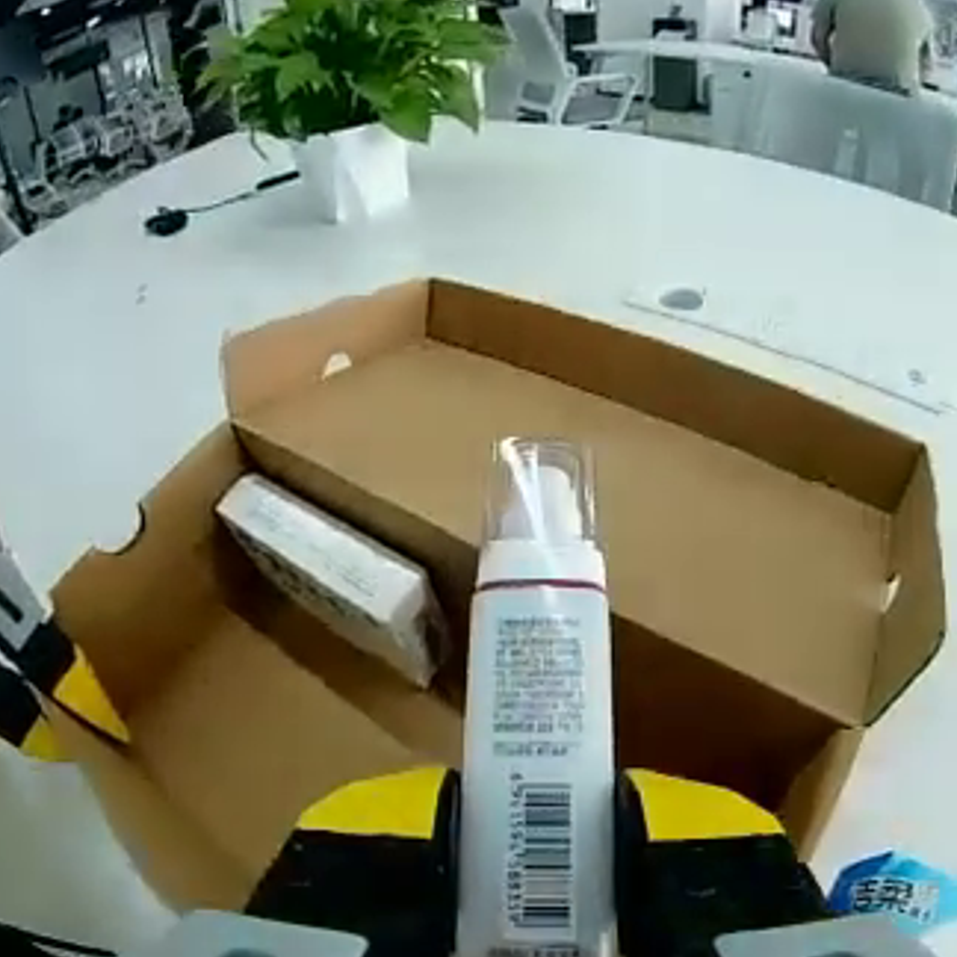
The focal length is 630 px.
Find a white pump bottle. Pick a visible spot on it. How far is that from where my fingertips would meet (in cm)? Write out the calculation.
Where the fingertips would meet: pixel (566, 755), depth ≈ 12.8 cm
White pump bottle: pixel (530, 692), depth ≈ 10.4 cm
Ahead = object depth − fingertip depth = 10.4 − 12.8 = -2.4 cm
Right of the fingertips ≈ -0.9 cm
Down from the fingertips ≈ -2.2 cm
Total distance = √(ahead² + right² + down²) = √((-2.4)² + (-0.9)² + (-2.2)²) = 3.4 cm
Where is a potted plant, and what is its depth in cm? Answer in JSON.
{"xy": [350, 57], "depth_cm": 55.5}
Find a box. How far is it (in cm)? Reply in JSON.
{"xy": [701, 456], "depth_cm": 29.5}
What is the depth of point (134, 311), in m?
0.628
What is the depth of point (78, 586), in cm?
22.7
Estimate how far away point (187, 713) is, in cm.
27.0
